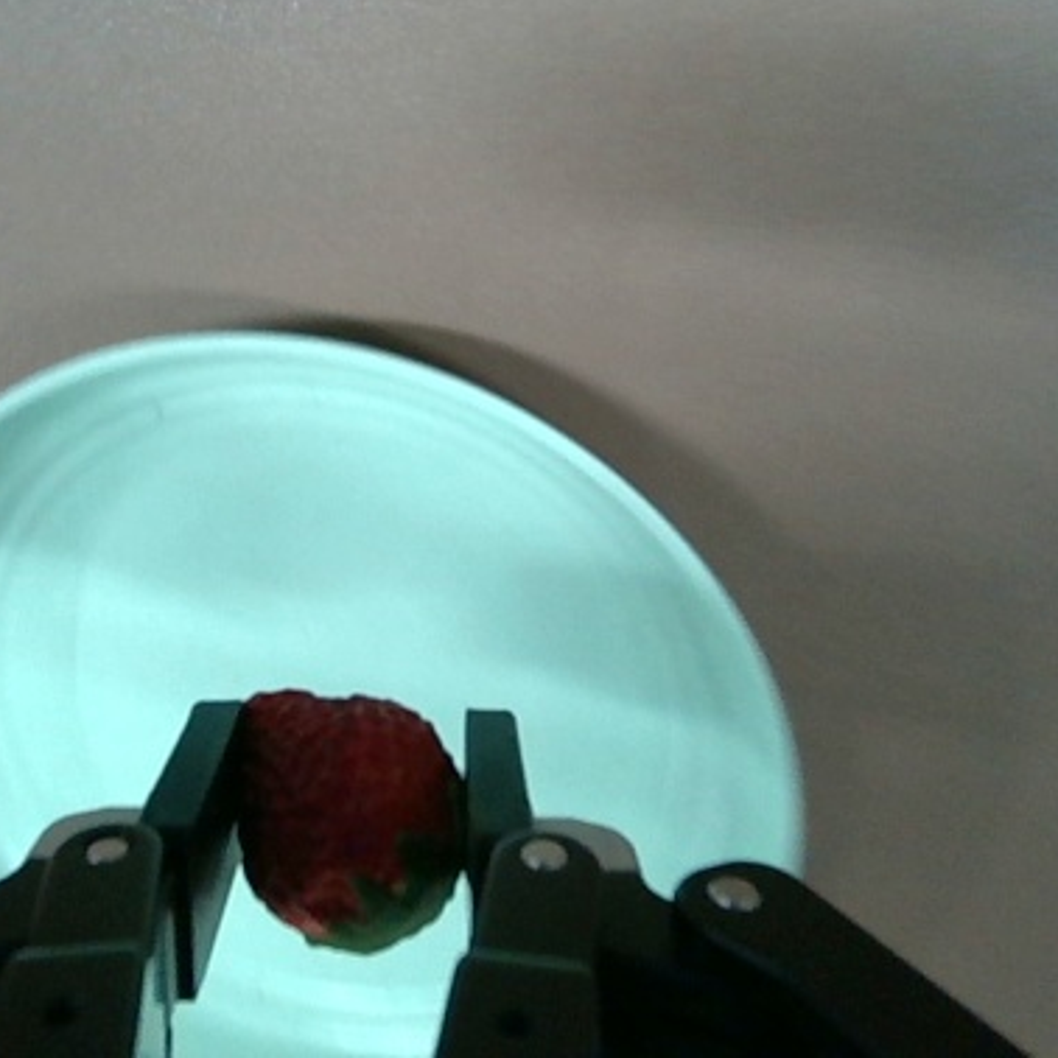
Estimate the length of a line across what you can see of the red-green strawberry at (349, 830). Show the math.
Real size: about 3.1 cm
Opposite edges: (349, 698), (349, 950)
Apparent size = 950 - 698 = 252 px
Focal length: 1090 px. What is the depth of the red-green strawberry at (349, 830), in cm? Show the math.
Distance from the camera = focal length * real size / apparent size = 1090 * 3.1 / 252 = 13.4 cm
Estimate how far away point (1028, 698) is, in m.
0.214
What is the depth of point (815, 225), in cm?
19.3
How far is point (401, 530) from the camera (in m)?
0.222
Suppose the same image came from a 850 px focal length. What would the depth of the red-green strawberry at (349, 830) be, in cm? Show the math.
Distance from the camera = focal length * real size / apparent size = 850 * 3.1 / 252 = 10.5 cm
